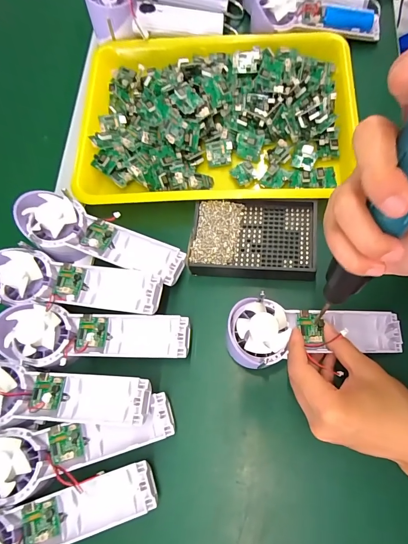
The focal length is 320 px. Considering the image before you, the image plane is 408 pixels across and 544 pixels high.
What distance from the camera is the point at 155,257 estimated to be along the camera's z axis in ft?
1.181

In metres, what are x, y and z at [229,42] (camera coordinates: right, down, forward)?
(0.041, -0.290, 0.469)

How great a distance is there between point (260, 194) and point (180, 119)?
13.0 centimetres

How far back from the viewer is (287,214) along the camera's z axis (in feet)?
1.213

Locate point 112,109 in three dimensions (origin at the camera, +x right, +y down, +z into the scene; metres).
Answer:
(-0.107, -0.195, 0.461)

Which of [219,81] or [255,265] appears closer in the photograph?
[255,265]

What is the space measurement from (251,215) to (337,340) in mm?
174

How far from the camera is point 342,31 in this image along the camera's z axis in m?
0.462

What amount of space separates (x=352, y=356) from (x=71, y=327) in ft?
0.897

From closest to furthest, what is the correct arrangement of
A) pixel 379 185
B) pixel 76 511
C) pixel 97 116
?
pixel 379 185, pixel 76 511, pixel 97 116

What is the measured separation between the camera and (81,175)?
412 mm

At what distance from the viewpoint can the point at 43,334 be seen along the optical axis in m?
0.317

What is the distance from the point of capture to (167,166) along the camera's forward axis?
1.353 ft

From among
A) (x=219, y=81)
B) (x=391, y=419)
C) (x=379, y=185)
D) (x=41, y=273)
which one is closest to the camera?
(x=379, y=185)

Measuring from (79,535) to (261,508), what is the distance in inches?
6.23

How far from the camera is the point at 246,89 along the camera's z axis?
0.438m

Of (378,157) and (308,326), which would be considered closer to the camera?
(378,157)

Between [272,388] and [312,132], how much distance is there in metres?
0.310

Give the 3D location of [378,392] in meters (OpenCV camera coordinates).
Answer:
(0.140, 0.096, 0.224)

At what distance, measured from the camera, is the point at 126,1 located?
1.561 ft

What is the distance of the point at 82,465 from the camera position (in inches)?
10.85

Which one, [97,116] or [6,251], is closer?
[6,251]

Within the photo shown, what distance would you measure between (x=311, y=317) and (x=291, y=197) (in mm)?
142
